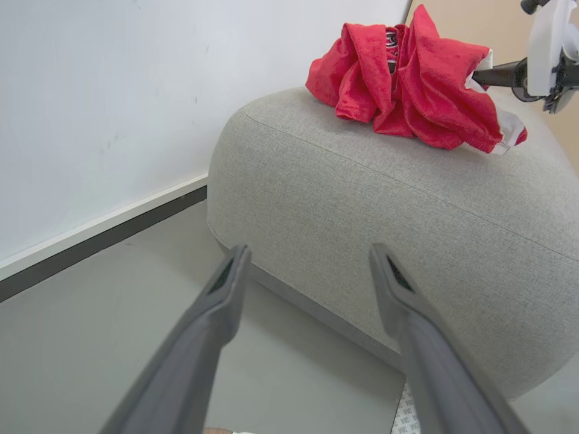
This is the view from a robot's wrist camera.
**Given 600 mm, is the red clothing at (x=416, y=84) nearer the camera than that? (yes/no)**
yes

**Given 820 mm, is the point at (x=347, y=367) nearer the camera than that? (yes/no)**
yes

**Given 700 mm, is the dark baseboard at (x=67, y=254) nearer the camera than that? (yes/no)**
yes

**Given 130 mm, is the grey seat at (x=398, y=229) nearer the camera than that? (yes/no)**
no

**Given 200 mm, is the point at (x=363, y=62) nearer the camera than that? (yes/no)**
no

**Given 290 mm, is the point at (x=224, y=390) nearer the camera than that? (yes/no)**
no

